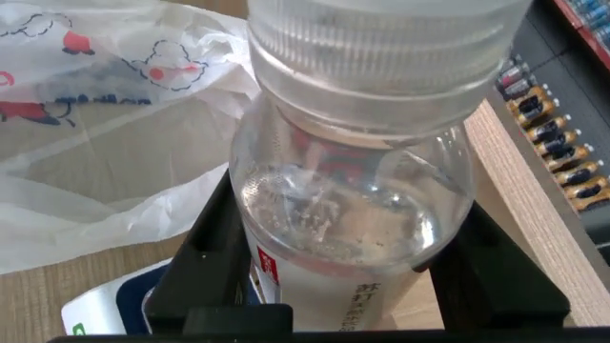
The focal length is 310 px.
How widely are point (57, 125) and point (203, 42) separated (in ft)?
0.566

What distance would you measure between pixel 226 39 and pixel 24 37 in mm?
181

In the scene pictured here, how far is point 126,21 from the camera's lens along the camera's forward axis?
0.989 ft

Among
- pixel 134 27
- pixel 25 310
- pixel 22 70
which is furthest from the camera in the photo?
pixel 134 27

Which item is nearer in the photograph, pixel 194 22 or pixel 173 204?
pixel 173 204

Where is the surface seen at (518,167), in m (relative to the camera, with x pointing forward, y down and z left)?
(0.221, -0.002, -0.153)

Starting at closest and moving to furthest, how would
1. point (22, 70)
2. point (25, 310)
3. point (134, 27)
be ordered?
point (25, 310)
point (22, 70)
point (134, 27)

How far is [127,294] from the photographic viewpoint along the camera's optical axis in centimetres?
20.1

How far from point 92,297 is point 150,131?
0.552ft

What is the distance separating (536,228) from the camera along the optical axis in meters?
0.221

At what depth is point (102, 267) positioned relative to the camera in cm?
24.5

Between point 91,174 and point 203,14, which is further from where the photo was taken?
point 203,14

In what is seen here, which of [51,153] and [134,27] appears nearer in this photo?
[51,153]

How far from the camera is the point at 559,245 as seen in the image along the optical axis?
21.2 cm

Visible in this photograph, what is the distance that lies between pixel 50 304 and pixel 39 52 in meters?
0.199

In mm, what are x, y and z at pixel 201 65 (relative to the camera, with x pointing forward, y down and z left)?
(366, -123, 121)

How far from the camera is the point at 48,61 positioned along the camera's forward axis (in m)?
0.264

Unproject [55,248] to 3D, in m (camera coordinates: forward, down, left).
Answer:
(0.165, 0.042, 0.133)

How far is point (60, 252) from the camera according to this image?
6.61 inches

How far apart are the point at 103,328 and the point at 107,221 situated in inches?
2.52

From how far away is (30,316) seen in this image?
8.20 inches

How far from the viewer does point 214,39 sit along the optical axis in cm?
36.1

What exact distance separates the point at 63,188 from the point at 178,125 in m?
0.116
